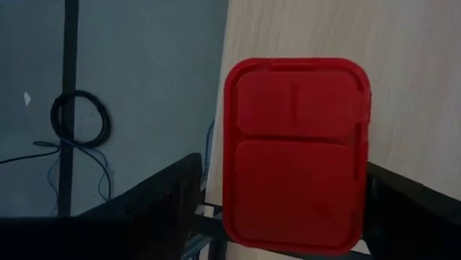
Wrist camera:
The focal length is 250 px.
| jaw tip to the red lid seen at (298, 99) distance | 3.8 centimetres |
